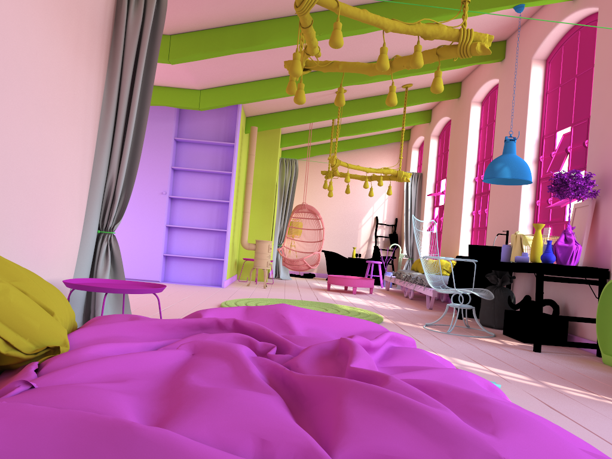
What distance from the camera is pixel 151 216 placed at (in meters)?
8.47

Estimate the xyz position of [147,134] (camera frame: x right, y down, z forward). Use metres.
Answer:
(-2.53, -1.62, 8.49)

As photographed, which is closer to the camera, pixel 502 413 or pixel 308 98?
pixel 502 413

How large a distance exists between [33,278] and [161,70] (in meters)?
5.46

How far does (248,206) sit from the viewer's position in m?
9.31

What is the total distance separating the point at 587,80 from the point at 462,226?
3686 millimetres

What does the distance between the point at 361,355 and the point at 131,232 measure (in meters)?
7.52

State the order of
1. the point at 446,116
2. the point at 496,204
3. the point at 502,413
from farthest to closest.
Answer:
the point at 446,116
the point at 496,204
the point at 502,413

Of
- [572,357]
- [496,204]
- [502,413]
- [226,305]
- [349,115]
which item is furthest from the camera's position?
[349,115]

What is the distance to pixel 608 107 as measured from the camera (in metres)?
5.20

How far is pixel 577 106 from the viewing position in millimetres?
6195

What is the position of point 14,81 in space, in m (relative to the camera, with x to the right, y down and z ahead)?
(-1.49, -0.79, 2.72)

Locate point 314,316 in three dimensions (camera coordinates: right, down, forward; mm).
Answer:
(37, 373, 2444)

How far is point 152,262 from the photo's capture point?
27.8 feet

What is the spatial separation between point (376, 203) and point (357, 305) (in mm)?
6787

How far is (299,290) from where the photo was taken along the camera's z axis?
9.30 m

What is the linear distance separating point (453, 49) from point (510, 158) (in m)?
2.19

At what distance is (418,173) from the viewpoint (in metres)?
12.4

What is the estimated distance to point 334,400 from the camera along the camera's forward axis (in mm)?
1271

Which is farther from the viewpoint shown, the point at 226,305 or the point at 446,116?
the point at 446,116

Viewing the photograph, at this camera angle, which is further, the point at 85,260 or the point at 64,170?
the point at 85,260

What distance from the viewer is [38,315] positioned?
1701 millimetres

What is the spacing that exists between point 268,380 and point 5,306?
33.1 inches
